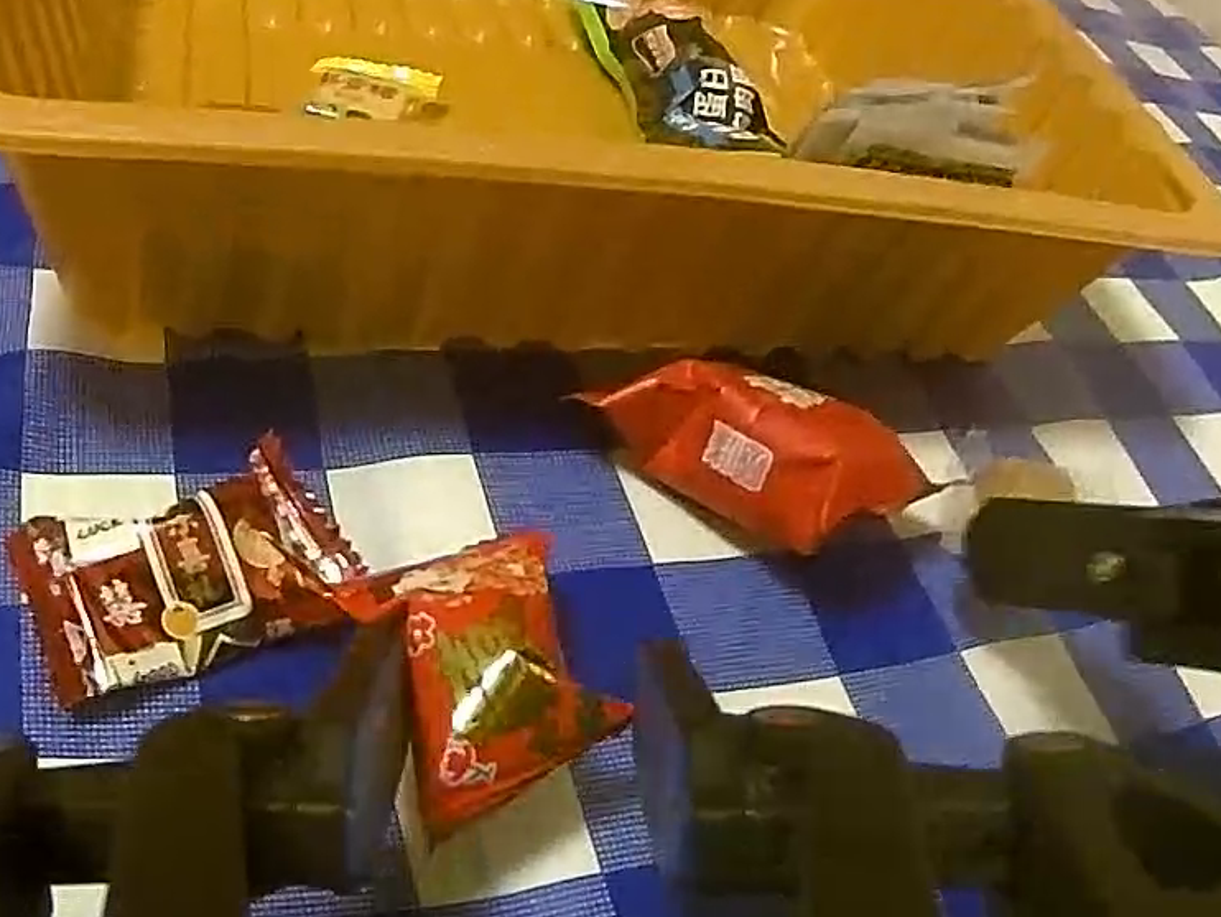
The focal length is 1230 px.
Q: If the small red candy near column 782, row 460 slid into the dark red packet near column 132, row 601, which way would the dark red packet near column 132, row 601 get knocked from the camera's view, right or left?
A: left
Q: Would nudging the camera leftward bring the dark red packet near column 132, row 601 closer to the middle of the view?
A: yes
